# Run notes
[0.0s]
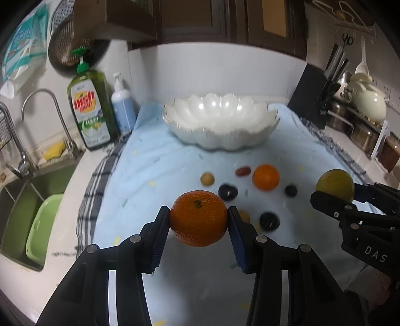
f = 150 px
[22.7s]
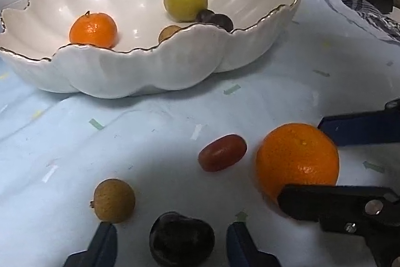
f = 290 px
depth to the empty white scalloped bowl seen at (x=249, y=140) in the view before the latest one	27.3 cm
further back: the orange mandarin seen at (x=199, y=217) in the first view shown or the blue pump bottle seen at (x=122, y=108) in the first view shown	the blue pump bottle
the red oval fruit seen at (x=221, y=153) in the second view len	3.0 cm
